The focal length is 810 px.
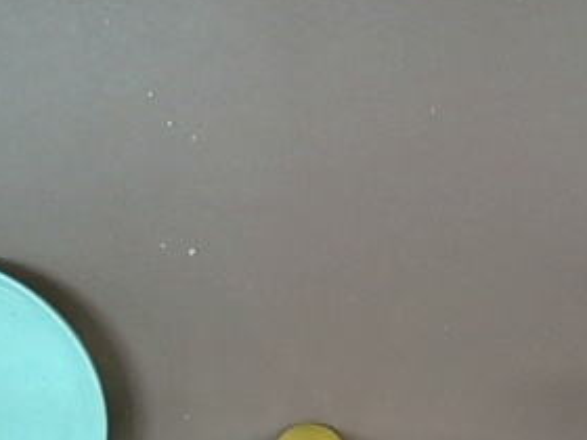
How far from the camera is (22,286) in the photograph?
1.664 ft

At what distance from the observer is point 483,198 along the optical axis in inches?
18.69

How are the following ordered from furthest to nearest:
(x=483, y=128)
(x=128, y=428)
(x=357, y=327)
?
(x=128, y=428) → (x=357, y=327) → (x=483, y=128)

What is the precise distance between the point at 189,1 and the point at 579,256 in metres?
0.27

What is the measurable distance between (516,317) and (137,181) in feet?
0.80

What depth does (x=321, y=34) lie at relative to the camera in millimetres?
481

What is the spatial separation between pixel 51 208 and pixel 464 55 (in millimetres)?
266

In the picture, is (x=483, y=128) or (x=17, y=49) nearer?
(x=483, y=128)

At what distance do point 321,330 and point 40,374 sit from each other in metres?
0.18

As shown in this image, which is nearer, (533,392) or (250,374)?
(533,392)

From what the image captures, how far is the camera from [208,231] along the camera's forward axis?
510 millimetres

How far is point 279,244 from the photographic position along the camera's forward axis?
50.3 cm

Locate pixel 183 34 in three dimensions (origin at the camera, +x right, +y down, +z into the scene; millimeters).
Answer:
(-61, -106, 497)

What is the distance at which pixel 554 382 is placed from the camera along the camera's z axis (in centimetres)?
48.0

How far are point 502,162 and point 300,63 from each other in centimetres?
13.0

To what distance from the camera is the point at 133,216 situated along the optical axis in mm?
518

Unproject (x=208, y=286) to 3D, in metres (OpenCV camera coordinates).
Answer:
(-0.051, 0.041, 0.515)

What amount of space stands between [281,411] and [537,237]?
195 millimetres

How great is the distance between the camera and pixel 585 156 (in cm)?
46.0

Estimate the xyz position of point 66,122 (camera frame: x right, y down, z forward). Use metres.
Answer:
(-0.132, -0.056, 0.517)

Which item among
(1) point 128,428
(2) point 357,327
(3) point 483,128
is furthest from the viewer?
(1) point 128,428

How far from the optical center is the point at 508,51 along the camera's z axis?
18.18 inches

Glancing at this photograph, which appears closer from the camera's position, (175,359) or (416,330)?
(416,330)
